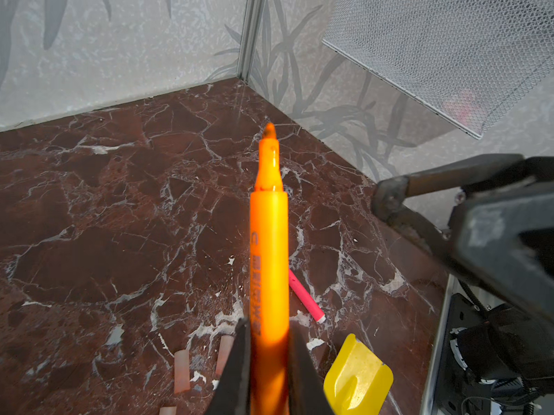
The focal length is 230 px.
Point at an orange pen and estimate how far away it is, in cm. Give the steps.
Location: (269, 198)
Endpoints: (250, 269), (288, 269)
Size in pixels = 288 − 250 = 38 px
Actual size ≈ 1.3 cm
Distance = focal length × actual size / size in pixels = 230 × 1.3 / 38 = 7.9 cm
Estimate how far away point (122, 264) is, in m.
0.308
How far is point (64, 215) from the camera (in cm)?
32.3
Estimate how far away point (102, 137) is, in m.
0.422
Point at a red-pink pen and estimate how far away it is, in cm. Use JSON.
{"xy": [306, 298], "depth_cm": 33.9}
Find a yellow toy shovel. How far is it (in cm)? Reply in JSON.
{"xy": [359, 378], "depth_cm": 29.6}
